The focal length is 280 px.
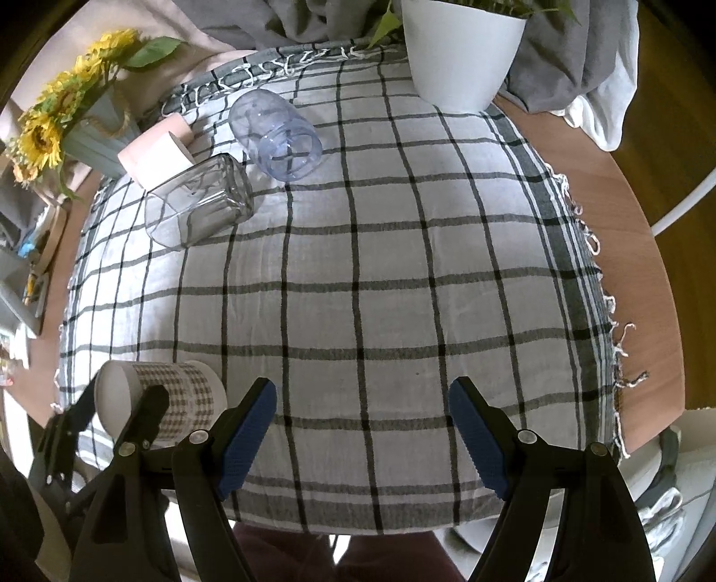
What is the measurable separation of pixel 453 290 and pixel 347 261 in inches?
3.47

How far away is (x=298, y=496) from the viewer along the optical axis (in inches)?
6.76

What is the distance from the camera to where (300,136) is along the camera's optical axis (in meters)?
0.207

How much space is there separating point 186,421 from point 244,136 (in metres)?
0.253

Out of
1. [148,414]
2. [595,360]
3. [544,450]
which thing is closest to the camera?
[544,450]

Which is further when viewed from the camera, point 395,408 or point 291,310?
point 291,310

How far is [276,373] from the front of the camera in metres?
0.200

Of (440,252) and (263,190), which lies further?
(263,190)

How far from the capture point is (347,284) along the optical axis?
0.706ft

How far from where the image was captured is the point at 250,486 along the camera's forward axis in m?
0.175

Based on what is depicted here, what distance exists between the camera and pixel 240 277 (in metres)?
0.225

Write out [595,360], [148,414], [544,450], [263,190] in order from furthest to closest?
1. [263,190]
2. [595,360]
3. [148,414]
4. [544,450]

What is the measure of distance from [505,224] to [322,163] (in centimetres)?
18.9

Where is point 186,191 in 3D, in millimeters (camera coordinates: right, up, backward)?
(-151, 100, -187)

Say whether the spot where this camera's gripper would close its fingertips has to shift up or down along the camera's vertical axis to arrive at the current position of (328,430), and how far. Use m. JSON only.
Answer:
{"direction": "down", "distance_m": 0.053}

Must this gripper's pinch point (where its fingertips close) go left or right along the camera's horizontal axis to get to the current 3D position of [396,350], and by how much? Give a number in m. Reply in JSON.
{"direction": "right", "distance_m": 0.024}

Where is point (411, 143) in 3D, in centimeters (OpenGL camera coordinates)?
(5.3, 17.4, -25.3)

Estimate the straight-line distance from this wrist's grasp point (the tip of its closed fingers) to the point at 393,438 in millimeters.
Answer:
79

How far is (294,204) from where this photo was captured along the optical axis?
0.241 metres

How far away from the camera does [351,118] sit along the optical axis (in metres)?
0.272

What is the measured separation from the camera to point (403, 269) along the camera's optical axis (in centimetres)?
21.4

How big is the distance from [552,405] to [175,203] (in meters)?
0.358

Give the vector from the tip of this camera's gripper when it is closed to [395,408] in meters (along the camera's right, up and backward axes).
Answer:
(0.023, -0.035, -0.057)

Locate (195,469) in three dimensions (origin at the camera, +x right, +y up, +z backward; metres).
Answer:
(-0.047, -0.045, -0.057)

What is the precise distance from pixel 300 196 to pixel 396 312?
0.143m

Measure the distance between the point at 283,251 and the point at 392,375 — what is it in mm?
137
